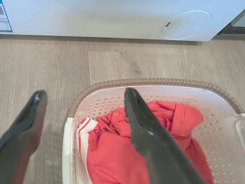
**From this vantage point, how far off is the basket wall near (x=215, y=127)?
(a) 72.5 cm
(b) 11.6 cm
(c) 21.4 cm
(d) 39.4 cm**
d

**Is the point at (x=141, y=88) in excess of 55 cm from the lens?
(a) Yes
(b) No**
b

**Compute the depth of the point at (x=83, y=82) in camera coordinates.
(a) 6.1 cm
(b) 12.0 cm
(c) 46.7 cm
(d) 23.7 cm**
c

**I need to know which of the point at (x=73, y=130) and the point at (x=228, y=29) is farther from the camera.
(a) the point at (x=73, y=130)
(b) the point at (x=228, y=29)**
b

